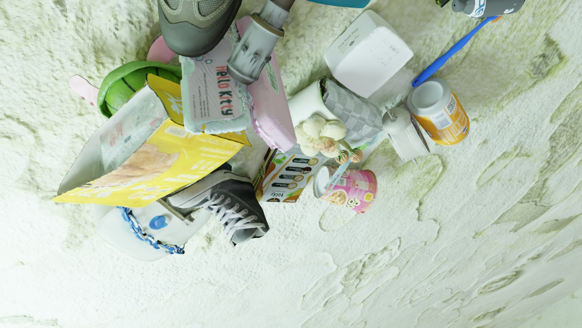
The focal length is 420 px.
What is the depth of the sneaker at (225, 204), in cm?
72.8
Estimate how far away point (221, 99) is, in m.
0.485
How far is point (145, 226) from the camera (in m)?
0.740
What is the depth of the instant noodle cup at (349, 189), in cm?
87.4
